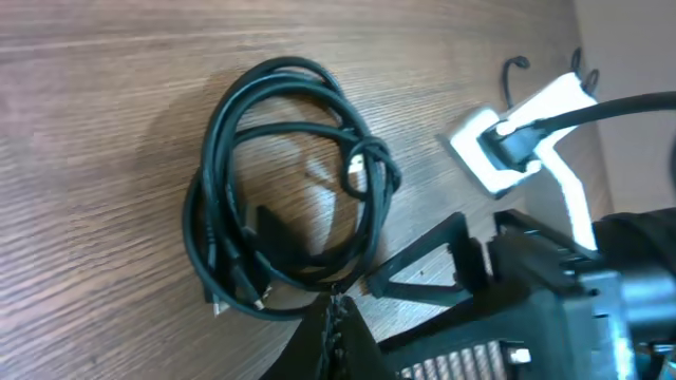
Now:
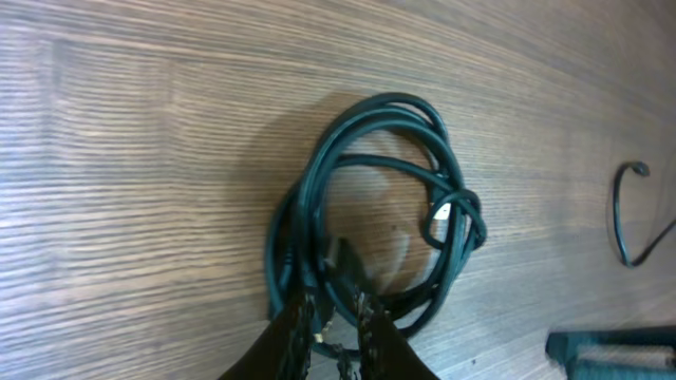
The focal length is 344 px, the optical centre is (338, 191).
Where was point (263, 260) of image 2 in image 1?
[181, 242]
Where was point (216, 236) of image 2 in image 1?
[119, 235]
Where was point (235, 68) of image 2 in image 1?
[74, 56]
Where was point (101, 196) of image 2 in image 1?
out of view
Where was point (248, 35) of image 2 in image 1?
[77, 17]
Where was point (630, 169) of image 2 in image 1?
[513, 65]
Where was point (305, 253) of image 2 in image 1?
[220, 222]
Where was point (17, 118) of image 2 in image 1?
out of view
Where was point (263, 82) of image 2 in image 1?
[114, 65]
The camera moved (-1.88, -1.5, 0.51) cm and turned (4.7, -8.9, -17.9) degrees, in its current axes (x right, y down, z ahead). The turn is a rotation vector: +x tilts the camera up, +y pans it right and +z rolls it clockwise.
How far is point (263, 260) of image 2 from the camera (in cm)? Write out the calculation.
In image 1: (181, 242)
Lens distortion: small
Without the rotation = (181, 242) rotated by (-4.7, 8.9, 17.9) degrees = (228, 226)
Shift in x = 228 - 263 = -35 px
Pixels from centre = 228 - 338 = -110 px
Depth = (focal length × move right - pixels from centre × move ahead) / shift = (344 × (-1.88) - (-110) × 0.51) / (-35) = (-646.72 - (-56.1)) / (-35) = -590.62 / (-35) = 16.9 cm
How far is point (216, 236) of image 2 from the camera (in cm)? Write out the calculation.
In image 1: (119, 235)
Lens distortion: small
Without the rotation = (119, 235) rotated by (-4.7, 8.9, 17.9) degrees = (179, 202)
Shift in x = 179 - 216 = -37 px
Pixels from centre = 179 - 338 = -159 px
Depth = (focal length × move right - pixels from centre × move ahead) / shift = (344 × (-1.88) - (-159) × 0.51) / (-37) = (-646.72 - (-81.09)) / (-37) = -565.63 / (-37) = 15.3 cm
